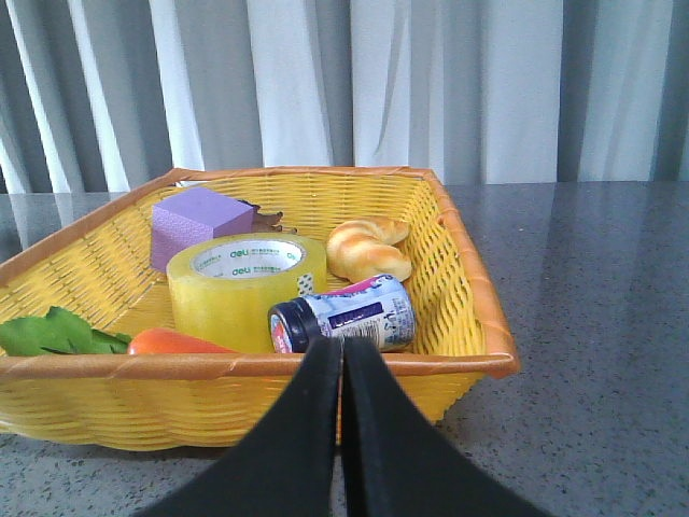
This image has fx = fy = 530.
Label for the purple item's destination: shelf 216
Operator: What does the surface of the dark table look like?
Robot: Finely speckled
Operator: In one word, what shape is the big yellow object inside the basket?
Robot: Cylinder
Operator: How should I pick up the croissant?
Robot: Hold it gently around the middle so it doesn't get squashed.
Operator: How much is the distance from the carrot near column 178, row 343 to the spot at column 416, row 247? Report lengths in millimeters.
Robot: 234
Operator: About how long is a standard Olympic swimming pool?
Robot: 50 metres
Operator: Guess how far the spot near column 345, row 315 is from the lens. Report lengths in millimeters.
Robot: 314
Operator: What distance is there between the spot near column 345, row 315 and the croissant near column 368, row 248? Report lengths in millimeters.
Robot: 120
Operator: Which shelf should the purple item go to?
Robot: It should go to shelf 216.
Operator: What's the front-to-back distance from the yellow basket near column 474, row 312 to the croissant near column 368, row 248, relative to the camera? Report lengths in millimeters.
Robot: 155
